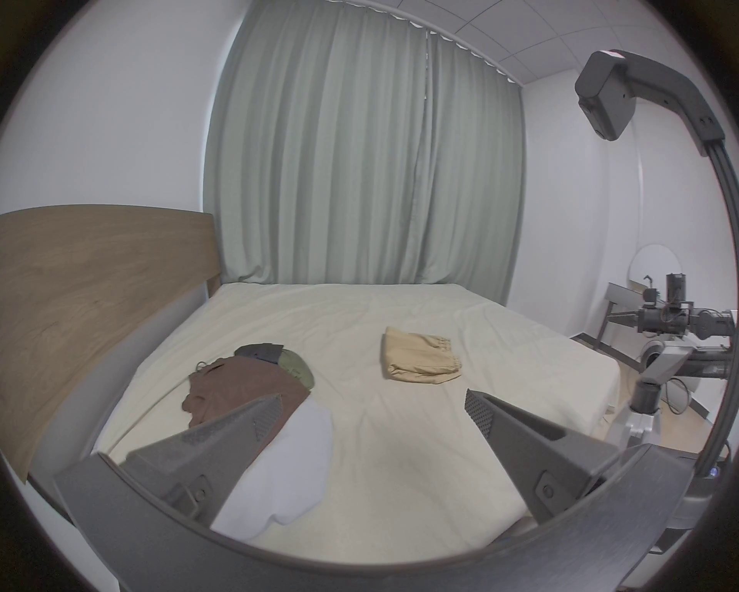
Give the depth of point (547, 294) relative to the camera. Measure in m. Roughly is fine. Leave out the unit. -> 1.66
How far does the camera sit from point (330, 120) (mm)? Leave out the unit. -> 1069
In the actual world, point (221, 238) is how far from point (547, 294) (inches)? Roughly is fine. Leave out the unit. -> 114
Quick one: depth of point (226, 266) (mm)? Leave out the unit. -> 1130
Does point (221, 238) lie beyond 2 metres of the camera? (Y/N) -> N
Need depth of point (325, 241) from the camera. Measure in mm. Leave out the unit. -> 1380
